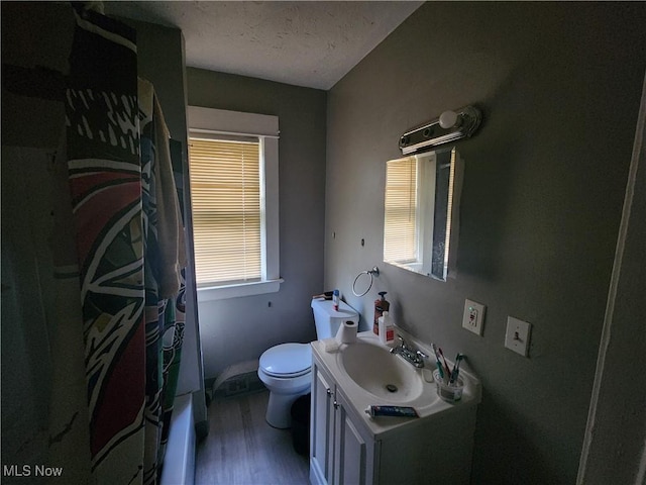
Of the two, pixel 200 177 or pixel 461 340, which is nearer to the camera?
pixel 461 340

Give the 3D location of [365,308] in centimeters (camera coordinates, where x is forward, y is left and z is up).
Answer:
(170, -28, -43)

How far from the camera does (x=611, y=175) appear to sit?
25.6 inches

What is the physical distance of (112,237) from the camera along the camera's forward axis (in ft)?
1.96

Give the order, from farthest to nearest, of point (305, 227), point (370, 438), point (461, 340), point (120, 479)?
point (305, 227), point (461, 340), point (370, 438), point (120, 479)

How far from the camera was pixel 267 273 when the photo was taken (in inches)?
81.0

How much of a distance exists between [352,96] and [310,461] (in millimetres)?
2182

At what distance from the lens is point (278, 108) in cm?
194

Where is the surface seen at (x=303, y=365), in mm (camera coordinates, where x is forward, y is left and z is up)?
(1669, 127, -792)

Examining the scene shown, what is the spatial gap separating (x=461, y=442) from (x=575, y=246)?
819 mm

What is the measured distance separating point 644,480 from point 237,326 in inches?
81.3

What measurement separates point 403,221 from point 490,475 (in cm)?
106

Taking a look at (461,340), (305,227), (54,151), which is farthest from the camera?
(305,227)

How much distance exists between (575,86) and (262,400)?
2382 mm

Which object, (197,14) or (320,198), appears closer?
(197,14)

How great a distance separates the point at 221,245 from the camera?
6.35 feet

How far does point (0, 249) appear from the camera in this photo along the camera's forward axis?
501mm

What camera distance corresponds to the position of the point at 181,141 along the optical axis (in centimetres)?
138

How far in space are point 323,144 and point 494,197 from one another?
1464 millimetres

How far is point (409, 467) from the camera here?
0.90 metres

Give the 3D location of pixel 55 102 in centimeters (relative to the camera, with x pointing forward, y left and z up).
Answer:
(54, 56, 29)

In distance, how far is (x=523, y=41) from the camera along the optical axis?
31.7 inches

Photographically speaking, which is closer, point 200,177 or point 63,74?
point 63,74
